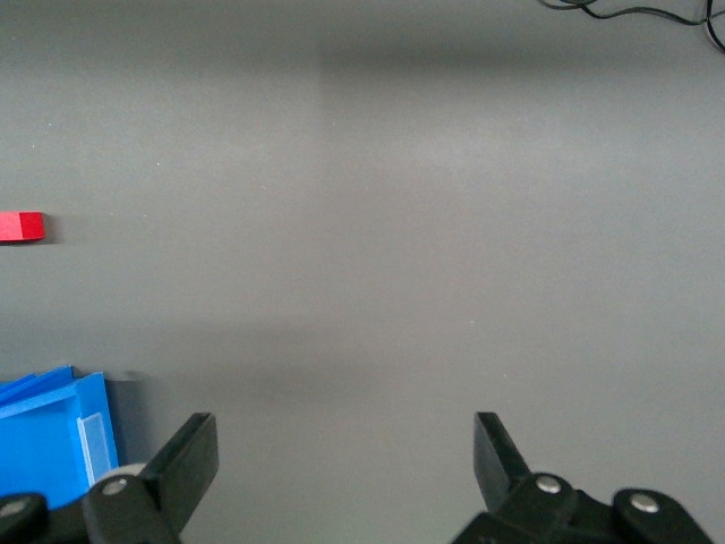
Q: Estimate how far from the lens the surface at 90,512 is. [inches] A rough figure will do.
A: Roughly 4 inches.
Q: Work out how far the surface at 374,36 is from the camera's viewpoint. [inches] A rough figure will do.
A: Roughly 21 inches.
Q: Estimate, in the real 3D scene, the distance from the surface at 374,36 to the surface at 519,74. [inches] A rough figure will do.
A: Roughly 7 inches.
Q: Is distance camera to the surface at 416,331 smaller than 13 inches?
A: Nope.
